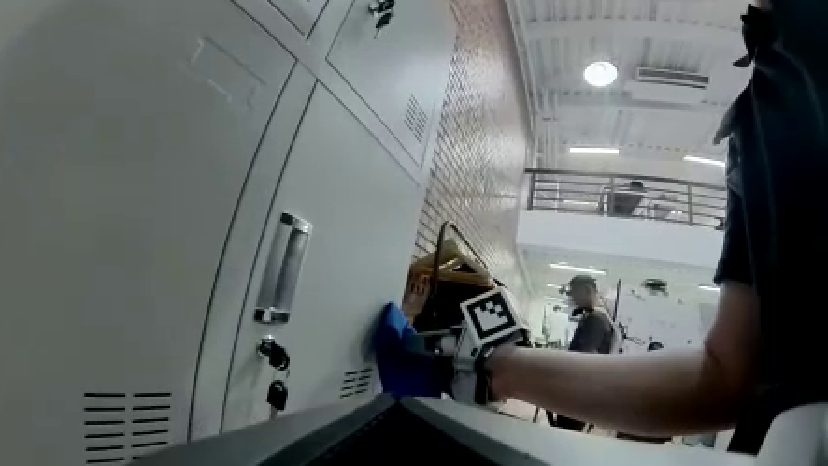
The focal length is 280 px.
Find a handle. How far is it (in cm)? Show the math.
Location: (275, 300)
Edge pixels: (270, 322), (298, 217)
Size in pixels = √((298 - 270)² + (322 - 217)²) = 109 px
Real size ≈ 10.9 cm
Depth = focal length · real size / size in pixels = 280 · 10.9 / 109 = 28.0 cm
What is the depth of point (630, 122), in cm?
390.7
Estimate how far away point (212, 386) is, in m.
0.211
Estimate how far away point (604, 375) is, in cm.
26.9
